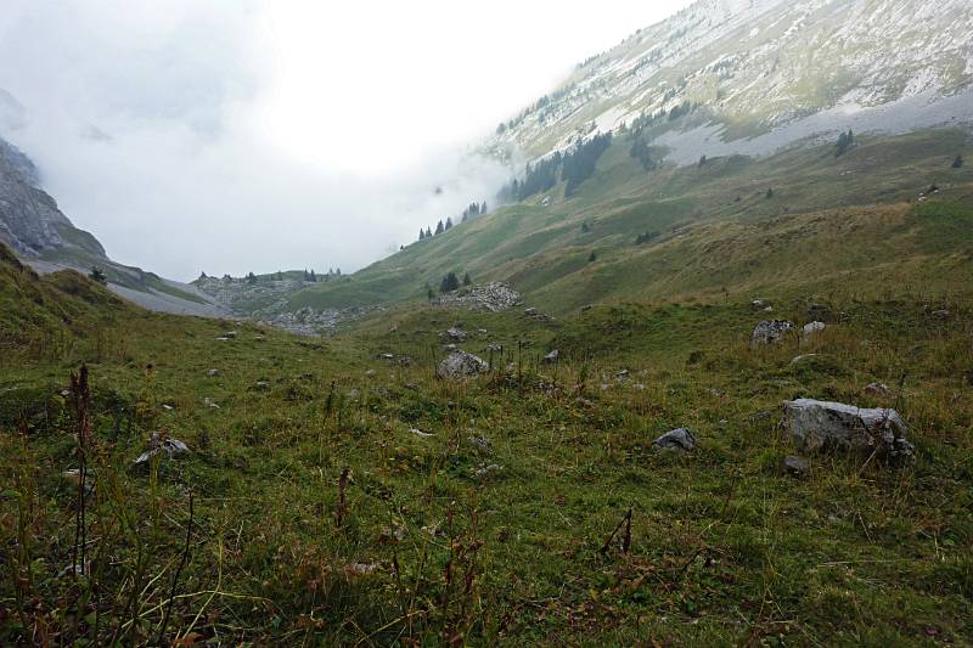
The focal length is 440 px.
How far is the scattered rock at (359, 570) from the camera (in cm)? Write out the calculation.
Edge pixels: (343, 569), (378, 568)
Actual size ~ 31.3 cm
Size in pixels = sqrt((378 - 343)**2 + (569 - 568)**2) = 35 px
Depth = focal length * actual size / size in pixels = 440 * 31.3 / 35 = 393.5 cm
